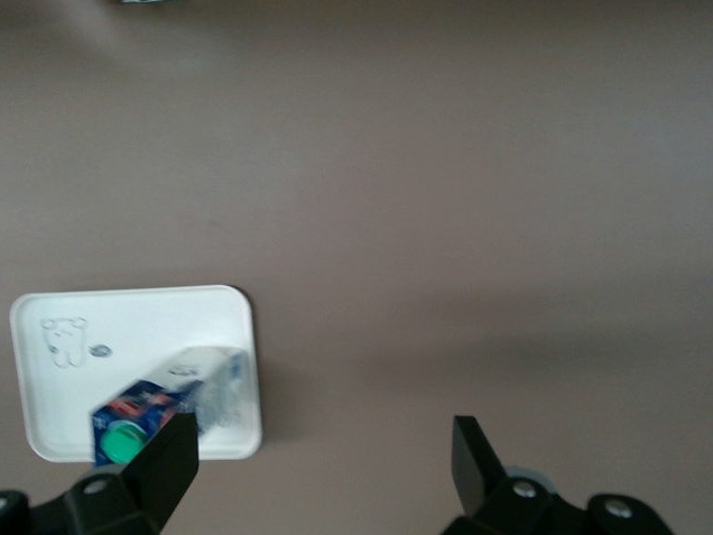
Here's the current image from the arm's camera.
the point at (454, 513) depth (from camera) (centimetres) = 54.3
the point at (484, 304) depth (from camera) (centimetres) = 51.4
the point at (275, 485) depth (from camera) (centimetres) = 55.6
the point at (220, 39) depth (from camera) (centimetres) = 50.5
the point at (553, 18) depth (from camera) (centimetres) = 47.7
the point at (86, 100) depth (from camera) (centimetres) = 52.3
